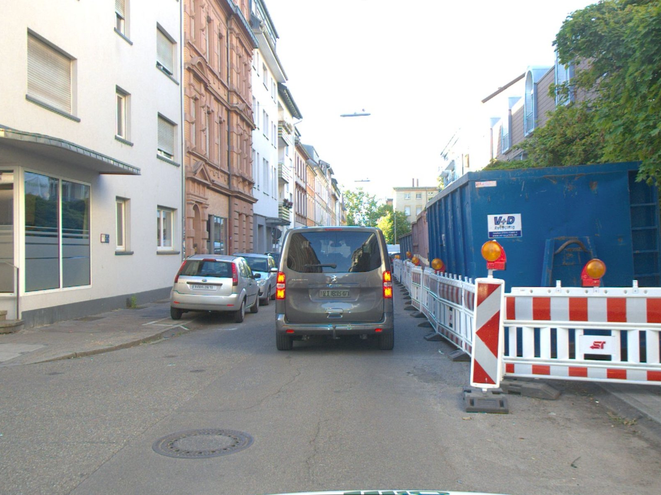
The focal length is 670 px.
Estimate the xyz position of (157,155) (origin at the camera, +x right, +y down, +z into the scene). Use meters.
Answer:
(-5.40, -2.75, 21.09)

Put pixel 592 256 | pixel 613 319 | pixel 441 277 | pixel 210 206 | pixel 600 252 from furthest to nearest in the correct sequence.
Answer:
pixel 210 206 > pixel 441 277 > pixel 592 256 > pixel 600 252 > pixel 613 319

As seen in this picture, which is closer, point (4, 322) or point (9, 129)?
point (9, 129)

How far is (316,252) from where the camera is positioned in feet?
32.2

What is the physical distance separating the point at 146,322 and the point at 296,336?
19.2 feet

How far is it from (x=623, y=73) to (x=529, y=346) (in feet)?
12.0

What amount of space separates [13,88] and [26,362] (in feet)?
18.2

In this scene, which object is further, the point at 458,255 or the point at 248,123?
the point at 248,123

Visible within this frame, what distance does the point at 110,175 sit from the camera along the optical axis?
17343mm

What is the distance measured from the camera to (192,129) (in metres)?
24.5

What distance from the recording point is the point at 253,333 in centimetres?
1290

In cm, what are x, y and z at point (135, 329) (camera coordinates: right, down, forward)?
(-383, 154, 1333)

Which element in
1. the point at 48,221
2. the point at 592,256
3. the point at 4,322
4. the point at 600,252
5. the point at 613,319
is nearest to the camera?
the point at 613,319

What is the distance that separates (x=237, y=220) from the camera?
31.8m

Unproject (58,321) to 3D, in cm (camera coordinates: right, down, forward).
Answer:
(-577, 150, 1446)

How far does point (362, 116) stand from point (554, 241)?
72.1ft

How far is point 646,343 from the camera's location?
28.6 feet

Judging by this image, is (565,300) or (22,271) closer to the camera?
(565,300)

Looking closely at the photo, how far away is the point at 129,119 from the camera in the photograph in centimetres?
1893

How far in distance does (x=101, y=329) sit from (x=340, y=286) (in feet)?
19.6

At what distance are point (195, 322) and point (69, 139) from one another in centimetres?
478

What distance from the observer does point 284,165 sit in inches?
2041

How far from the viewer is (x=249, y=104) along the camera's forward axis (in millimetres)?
34626
